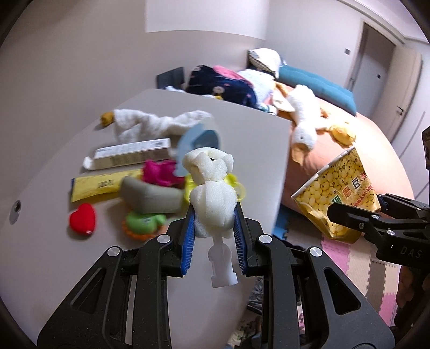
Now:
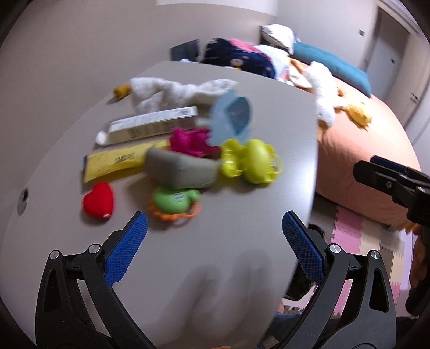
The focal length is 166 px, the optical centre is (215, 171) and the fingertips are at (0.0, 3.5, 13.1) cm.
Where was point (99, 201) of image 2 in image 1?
[83, 220]
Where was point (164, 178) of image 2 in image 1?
[135, 204]
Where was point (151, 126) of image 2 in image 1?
[130, 155]
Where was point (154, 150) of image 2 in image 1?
[128, 179]
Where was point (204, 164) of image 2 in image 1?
[169, 194]
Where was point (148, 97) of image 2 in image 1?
[129, 127]
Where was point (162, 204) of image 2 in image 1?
[133, 226]
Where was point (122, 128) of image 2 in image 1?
[105, 156]
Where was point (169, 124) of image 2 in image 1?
[146, 154]
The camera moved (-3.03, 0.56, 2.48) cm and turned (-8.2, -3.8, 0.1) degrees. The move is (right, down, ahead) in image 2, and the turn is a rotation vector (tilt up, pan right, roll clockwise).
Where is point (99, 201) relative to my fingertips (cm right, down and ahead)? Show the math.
Match in image 1: (83, 220)
Lens distortion: too large to triangulate
Depth by eye ≈ 15.6 cm
Right of the camera ≈ -13.5 cm
Down from the camera ≈ 3.6 cm
From the fingertips = (right, down, depth) - fingertips = (-13.5, 3.6, 15.6) - (0.0, 3.5, 13.1) = (-13.5, 0.1, 2.5) cm
Between the fingers? no
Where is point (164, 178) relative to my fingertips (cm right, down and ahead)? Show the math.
Match in image 1: (135, 204)
Lens distortion: too large to triangulate
Depth by eye ≈ 15.4 cm
Right of the camera ≈ -4.9 cm
Down from the camera ≈ 0.7 cm
From the fingertips = (right, down, depth) - fingertips = (-4.9, 0.7, 15.4) - (0.0, 3.5, 13.1) = (-4.9, -2.8, 2.3) cm
Between the fingers? no
